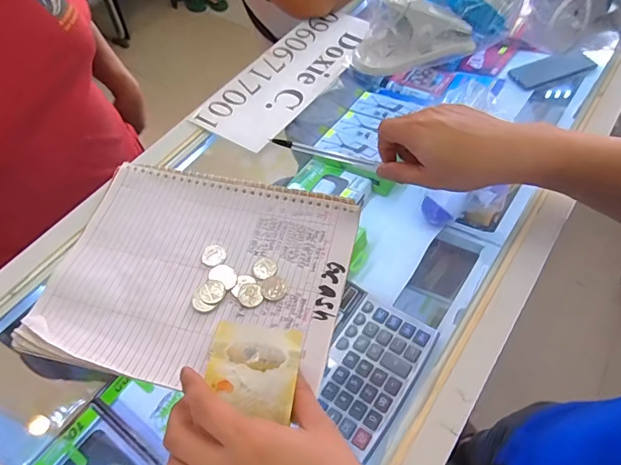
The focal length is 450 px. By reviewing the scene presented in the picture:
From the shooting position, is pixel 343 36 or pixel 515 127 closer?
pixel 515 127

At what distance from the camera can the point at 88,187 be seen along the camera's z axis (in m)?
0.674

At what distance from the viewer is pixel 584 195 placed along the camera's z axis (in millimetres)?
377

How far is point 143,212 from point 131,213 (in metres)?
0.011

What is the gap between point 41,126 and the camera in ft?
2.022

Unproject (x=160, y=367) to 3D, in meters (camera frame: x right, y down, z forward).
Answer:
(-0.117, 0.105, 0.350)

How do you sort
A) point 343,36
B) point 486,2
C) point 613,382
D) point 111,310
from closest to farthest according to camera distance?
point 111,310
point 486,2
point 343,36
point 613,382

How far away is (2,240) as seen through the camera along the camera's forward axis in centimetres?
62.5

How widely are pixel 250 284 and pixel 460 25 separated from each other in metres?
0.391

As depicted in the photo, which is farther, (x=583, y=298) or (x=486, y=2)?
(x=583, y=298)

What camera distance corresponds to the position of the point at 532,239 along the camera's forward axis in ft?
1.409

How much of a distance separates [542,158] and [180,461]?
35.2 centimetres

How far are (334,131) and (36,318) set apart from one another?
0.590 metres

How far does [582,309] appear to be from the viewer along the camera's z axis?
4.995 ft

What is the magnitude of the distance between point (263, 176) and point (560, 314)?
1.248 metres

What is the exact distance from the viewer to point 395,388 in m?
0.549

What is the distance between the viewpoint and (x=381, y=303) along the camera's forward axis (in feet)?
2.033

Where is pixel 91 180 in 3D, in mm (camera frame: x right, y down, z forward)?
(-329, -78, 676)

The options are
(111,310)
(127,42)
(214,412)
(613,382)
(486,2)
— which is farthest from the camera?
(127,42)

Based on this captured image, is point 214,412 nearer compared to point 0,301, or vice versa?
point 214,412

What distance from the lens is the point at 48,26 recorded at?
606 mm

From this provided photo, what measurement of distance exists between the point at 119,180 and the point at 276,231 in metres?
0.172

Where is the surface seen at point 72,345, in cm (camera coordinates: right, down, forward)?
(-18.8, 8.9, 35.7)
